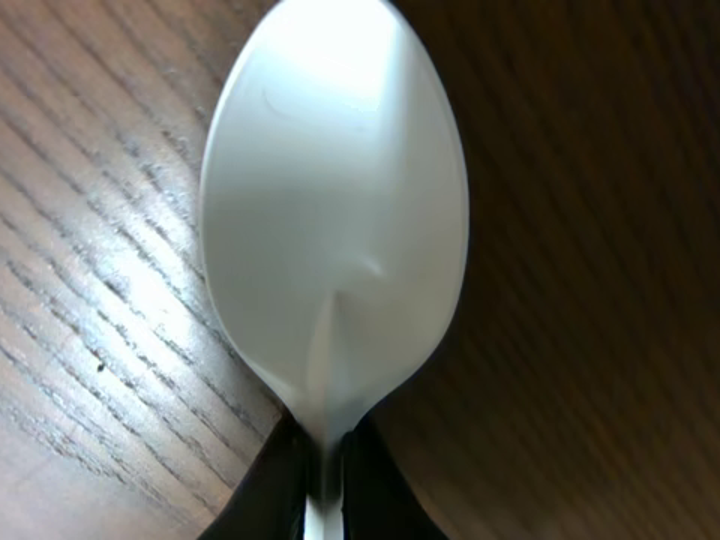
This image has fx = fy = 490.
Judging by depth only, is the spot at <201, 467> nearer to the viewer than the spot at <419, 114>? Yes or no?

No

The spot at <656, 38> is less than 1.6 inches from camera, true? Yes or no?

No

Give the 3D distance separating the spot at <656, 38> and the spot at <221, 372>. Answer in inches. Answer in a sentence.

The distance of the spot at <656, 38> from the spot at <221, 372> is about 3 inches.

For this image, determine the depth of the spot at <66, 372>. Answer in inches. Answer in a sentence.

The distance from the camera to the spot at <66, 372> is 3 inches.

